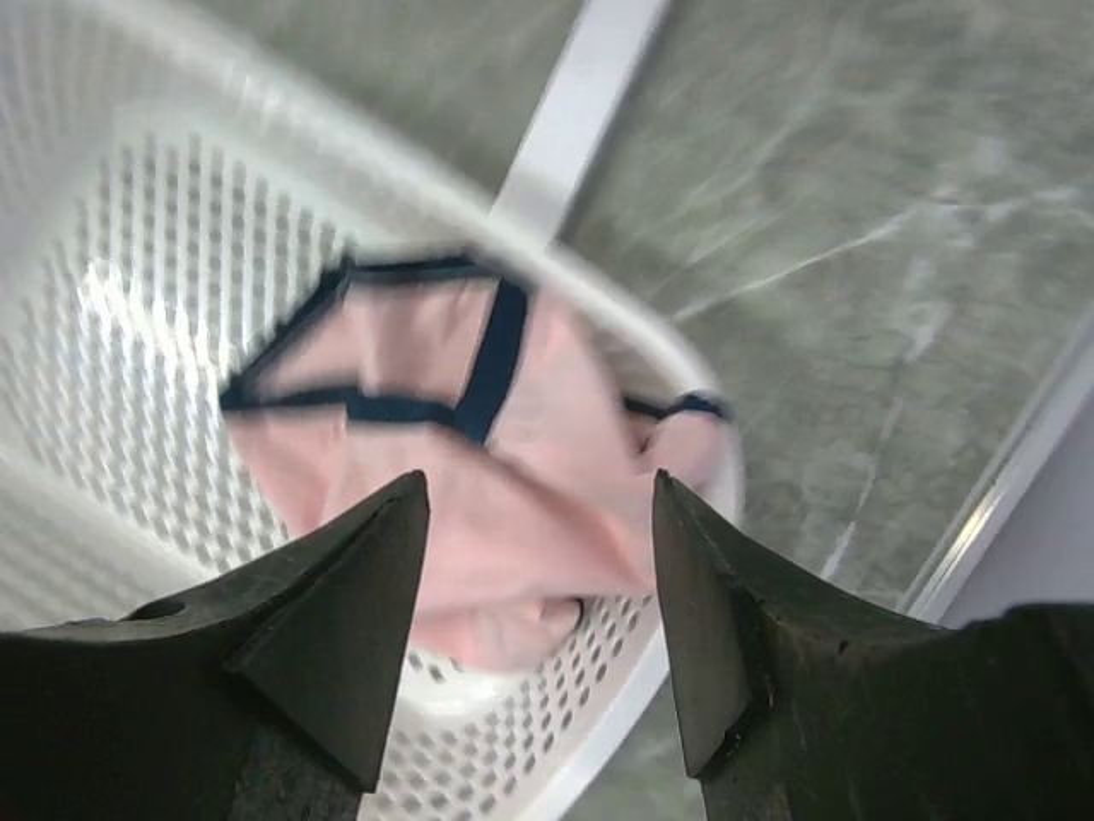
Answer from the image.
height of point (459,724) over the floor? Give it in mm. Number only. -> 21
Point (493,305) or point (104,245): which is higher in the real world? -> point (493,305)
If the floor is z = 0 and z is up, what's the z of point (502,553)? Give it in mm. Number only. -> 80
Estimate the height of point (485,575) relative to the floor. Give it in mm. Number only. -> 78
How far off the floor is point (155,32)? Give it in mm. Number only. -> 84
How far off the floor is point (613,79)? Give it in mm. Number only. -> 20
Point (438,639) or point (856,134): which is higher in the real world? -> point (438,639)
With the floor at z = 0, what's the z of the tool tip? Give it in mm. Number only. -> 170
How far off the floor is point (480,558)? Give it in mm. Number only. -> 78
